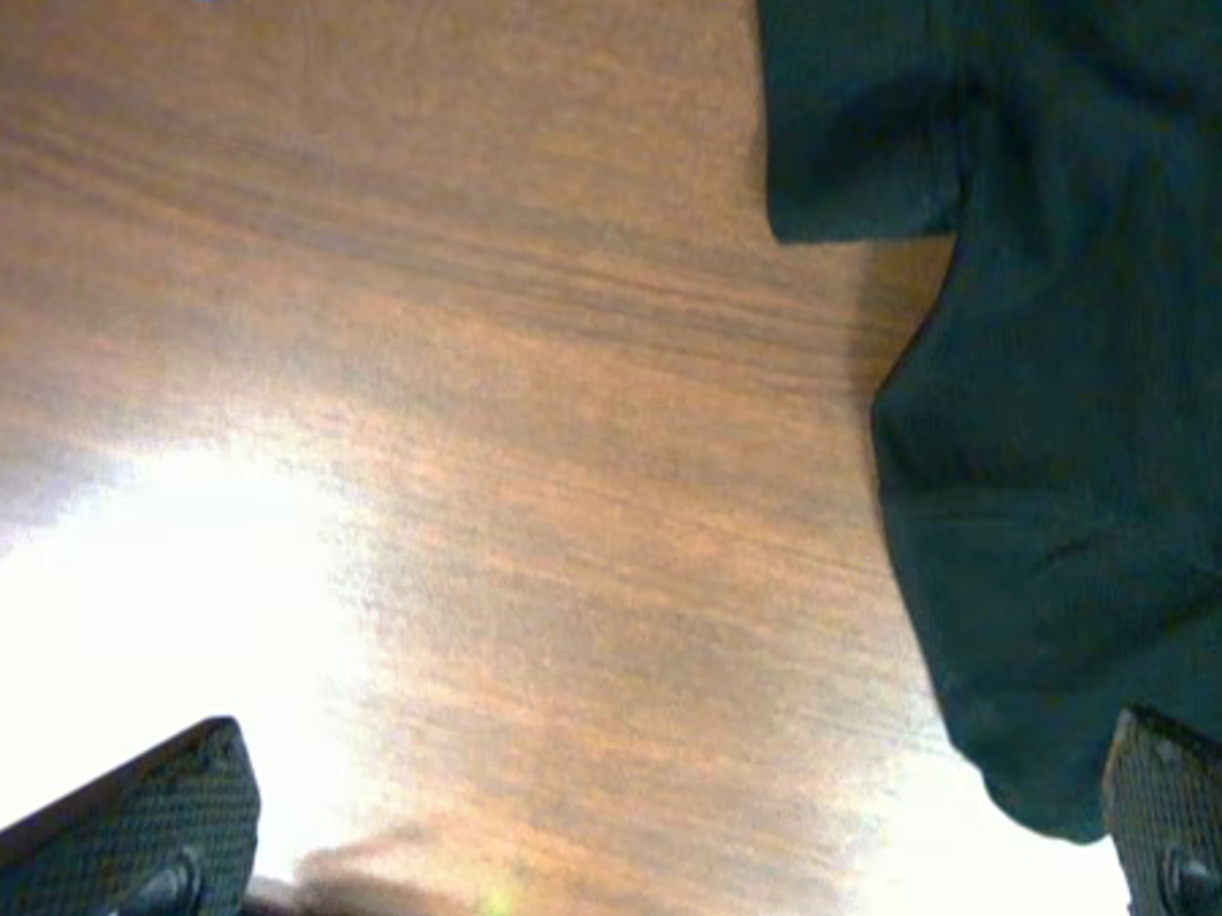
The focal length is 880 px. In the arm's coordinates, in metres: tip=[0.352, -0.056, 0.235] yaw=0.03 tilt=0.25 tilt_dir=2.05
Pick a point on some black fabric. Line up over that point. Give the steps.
Black fabric: pixel (1212, 415)
Where the gripper would land: (757, 388)
Error right in the picture ≈ 0.163 m
Error up in the picture ≈ -0.004 m
Picture right, in the arm's axes = (cos(yaw), sin(yaw)) = (cos(0.03), sin(0.03)) = (1.000, 0.030)
Picture up, in the arm's axes = (-sin(yaw), cos(yaw)) = (-0.030, 1.000)
Move = error right × picture right + error up × picture up = 0.163 × (1.000, 0.030) + (-0.004) × (-0.030, 1.000) = (0.163, 0.001) m
Goal = tip + move = (0.352, -0.056) + (0.163, 0.001) = (0.515, -0.055) m
Distance to move = √(0.163² + 0.001²) = 0.163 m
Lined up before the move (within 0.02 m)? 0.163 ≥ 0.02, so no
